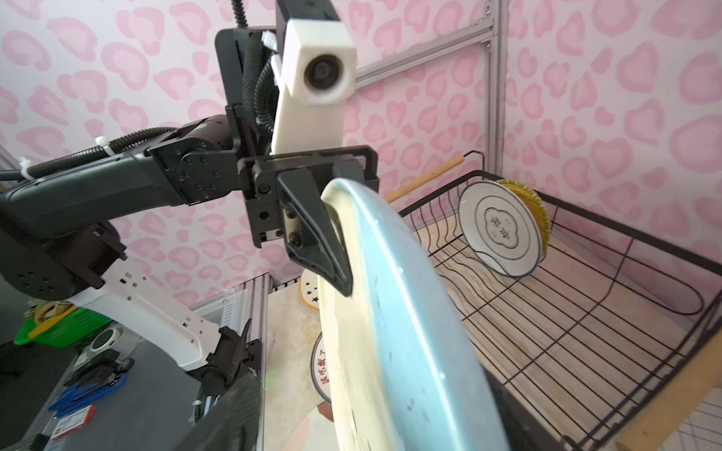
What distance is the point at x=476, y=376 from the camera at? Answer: about 2.4 inches
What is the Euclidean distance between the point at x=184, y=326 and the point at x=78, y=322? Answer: about 25.4 inches
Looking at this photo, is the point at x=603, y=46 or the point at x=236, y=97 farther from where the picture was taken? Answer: the point at x=603, y=46
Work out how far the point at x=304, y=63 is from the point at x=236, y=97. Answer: about 5.1 inches
